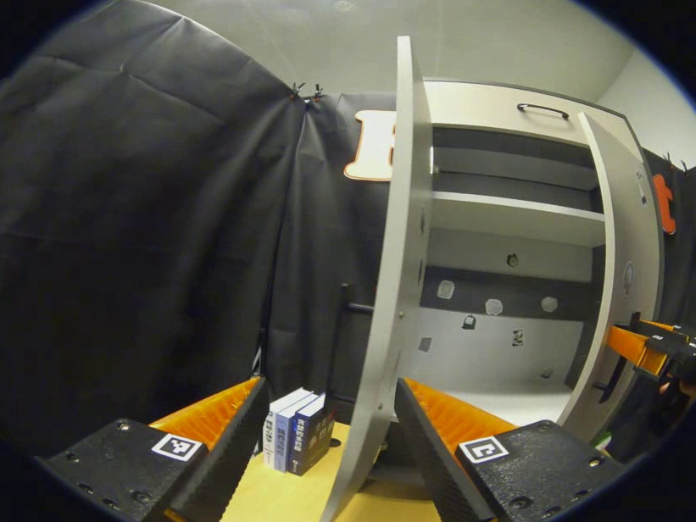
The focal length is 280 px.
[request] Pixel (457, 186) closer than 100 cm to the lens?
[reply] Yes
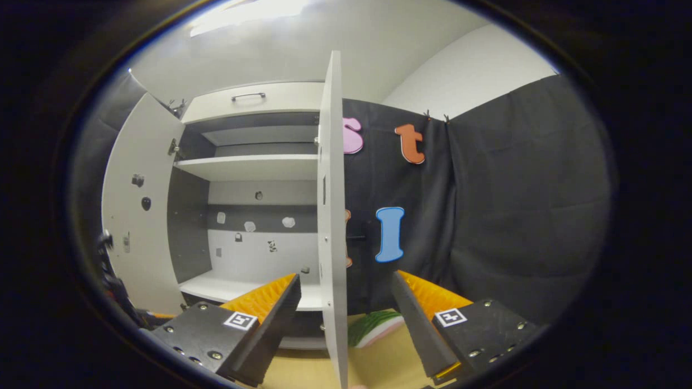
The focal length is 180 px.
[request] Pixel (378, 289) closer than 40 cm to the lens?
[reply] No
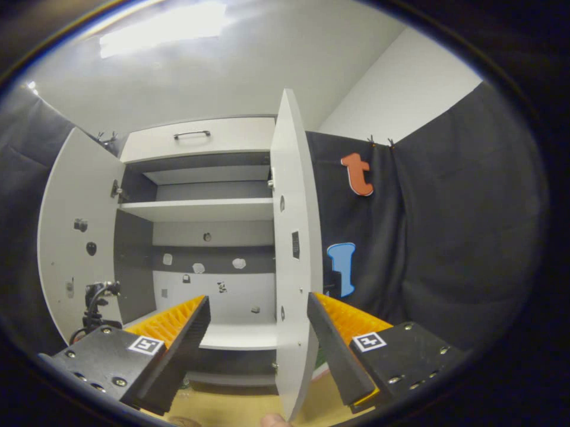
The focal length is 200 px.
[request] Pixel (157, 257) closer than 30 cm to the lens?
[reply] No
